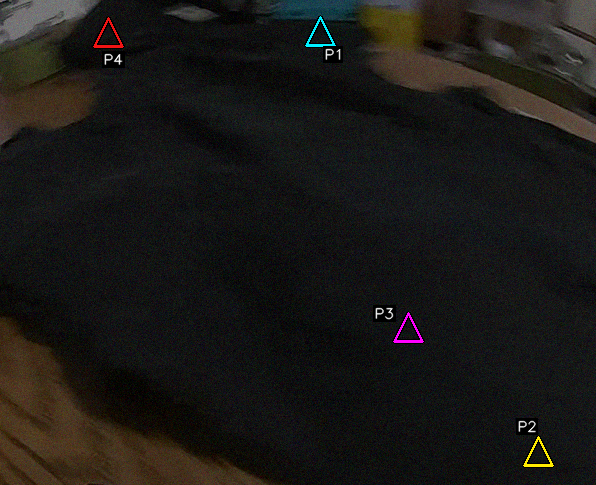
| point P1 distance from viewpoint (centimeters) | 41.1 |
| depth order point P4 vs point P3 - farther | point P4 |
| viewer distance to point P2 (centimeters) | 11.3 |
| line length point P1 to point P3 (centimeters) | 35.3 |
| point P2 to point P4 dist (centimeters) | 47.5 |
